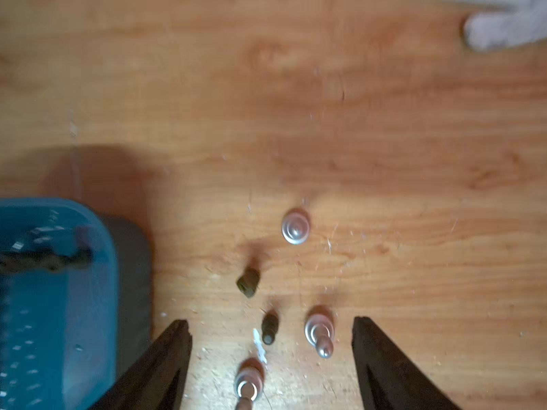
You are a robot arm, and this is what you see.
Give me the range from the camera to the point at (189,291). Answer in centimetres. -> I'd estimate 21.8 cm.
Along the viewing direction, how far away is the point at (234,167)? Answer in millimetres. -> Around 227 mm.
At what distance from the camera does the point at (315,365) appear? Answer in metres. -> About 0.207 m.
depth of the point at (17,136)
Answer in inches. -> Looks like 9.8 in.
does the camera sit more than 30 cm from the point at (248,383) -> no
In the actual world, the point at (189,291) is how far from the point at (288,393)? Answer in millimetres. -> My estimate is 122 mm.
